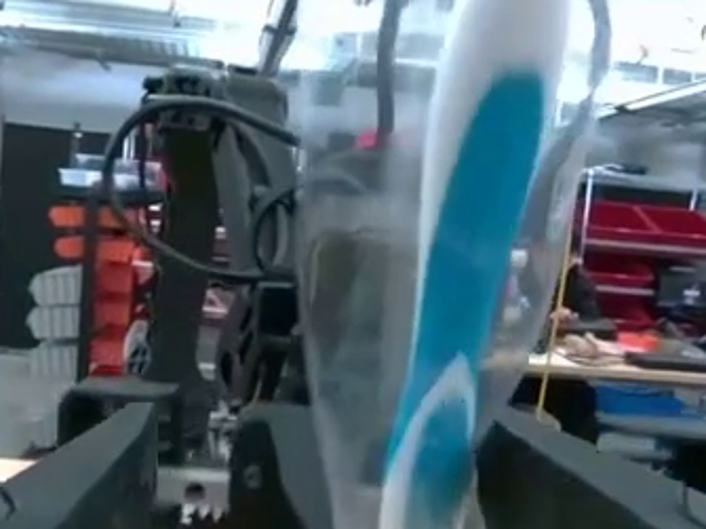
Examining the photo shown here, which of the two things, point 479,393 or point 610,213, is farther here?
point 610,213

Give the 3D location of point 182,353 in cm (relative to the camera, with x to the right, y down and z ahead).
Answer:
(-14.1, 7.3, 54.5)

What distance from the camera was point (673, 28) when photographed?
495.2 centimetres

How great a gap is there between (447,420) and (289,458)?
3.48 inches

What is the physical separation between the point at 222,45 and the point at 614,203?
3.013 meters

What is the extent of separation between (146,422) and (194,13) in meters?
5.225

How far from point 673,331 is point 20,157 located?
3868 millimetres

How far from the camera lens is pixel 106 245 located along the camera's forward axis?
8.346ft

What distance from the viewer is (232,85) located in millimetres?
465

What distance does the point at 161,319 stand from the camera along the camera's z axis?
53.8 centimetres

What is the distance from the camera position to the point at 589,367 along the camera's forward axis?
242.0 centimetres

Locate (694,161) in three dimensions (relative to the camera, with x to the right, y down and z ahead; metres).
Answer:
(2.522, -0.759, 5.616)

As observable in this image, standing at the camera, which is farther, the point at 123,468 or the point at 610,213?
the point at 610,213

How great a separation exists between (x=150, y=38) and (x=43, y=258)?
189.3 centimetres

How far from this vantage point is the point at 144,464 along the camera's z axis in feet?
0.288

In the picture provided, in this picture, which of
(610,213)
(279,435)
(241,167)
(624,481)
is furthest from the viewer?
(610,213)

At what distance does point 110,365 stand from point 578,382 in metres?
1.816

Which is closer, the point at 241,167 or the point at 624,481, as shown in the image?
the point at 624,481

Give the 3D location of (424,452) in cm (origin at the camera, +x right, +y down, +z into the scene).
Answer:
(1.0, 2.7, 9.9)

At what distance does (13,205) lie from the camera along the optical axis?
4.232 metres

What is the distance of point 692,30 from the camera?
498.1cm

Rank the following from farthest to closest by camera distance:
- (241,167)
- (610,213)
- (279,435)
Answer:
(610,213) > (241,167) > (279,435)

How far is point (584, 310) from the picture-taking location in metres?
2.761
